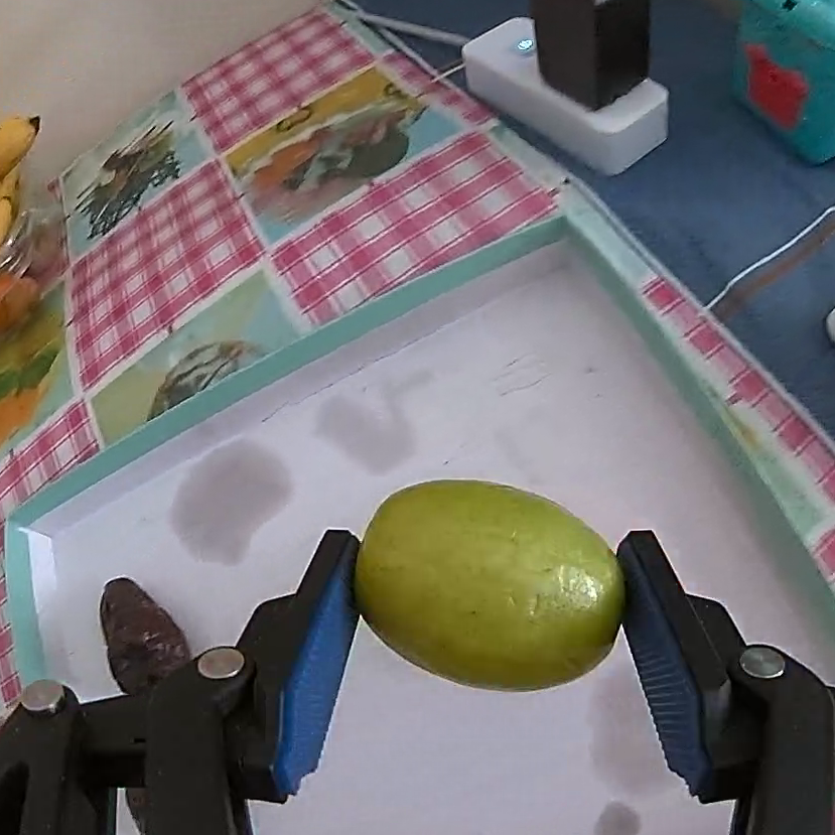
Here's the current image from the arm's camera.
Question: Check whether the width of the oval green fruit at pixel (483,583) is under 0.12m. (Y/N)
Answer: Y

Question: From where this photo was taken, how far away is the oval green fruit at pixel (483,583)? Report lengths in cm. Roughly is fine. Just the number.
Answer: 10

